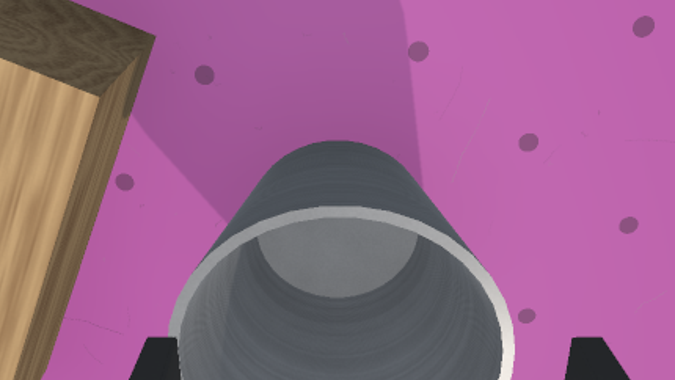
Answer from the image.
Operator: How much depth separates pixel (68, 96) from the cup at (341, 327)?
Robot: about 83 millimetres
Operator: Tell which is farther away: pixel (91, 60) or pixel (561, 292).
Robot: pixel (561, 292)
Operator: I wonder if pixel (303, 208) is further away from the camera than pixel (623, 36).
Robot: nope
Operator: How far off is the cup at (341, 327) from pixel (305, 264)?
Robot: about 26 millimetres
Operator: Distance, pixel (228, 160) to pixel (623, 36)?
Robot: about 133 millimetres
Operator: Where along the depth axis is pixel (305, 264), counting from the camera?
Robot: about 268 millimetres
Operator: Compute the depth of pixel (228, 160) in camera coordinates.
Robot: about 255 millimetres
